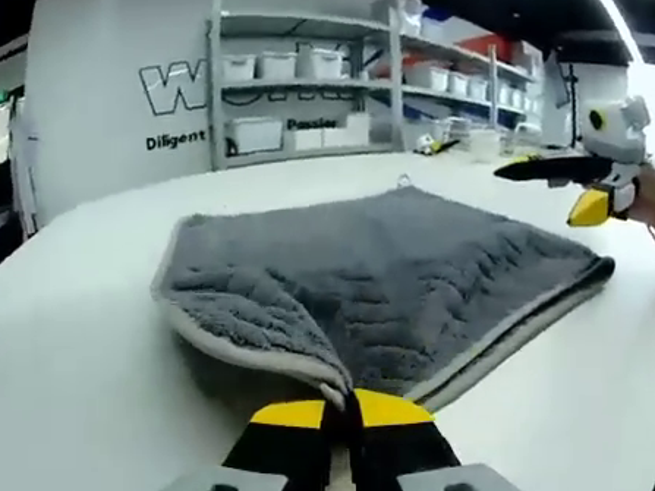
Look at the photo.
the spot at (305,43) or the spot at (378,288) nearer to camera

spot at (378,288)

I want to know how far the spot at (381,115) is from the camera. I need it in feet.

10.1

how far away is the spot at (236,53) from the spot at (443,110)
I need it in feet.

8.5

